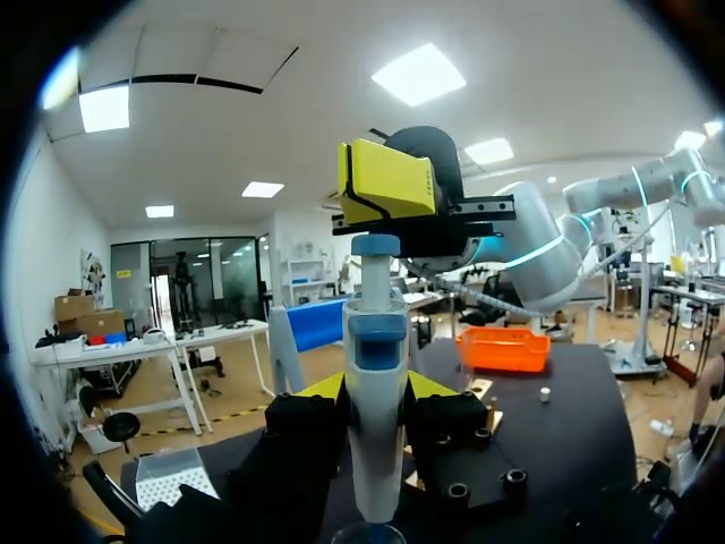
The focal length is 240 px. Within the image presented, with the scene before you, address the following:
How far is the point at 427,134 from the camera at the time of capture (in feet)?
0.551

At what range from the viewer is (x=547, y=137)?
2.072 m

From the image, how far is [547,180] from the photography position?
3.289m

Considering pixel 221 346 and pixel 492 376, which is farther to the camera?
pixel 221 346

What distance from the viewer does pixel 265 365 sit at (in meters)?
2.769

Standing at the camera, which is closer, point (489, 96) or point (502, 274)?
point (489, 96)

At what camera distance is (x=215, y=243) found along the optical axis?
4.857m

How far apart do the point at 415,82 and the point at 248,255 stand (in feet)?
18.015

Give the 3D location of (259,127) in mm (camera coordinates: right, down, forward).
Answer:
(-1166, -1596, 1880)

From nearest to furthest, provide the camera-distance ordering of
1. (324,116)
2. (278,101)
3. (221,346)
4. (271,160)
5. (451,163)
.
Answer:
(451,163) < (278,101) < (324,116) < (271,160) < (221,346)

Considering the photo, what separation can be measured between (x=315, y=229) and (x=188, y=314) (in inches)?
140.72

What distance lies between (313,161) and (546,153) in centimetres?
342.0

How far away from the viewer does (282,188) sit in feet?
11.916

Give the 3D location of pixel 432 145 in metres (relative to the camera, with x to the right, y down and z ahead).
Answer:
(0.047, -0.110, 0.167)

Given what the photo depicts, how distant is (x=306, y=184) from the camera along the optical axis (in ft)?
11.841

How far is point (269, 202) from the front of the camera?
417.8 cm

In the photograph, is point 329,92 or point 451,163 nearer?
point 451,163

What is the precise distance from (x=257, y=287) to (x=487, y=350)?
237.83 inches

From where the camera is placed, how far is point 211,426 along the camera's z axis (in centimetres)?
131.9

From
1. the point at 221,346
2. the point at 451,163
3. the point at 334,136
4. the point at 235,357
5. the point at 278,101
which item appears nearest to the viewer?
the point at 451,163

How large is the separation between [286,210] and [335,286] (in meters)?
2.045

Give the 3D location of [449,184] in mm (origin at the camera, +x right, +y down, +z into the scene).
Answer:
(55, -73, 160)

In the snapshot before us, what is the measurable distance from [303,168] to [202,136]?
1.571 metres
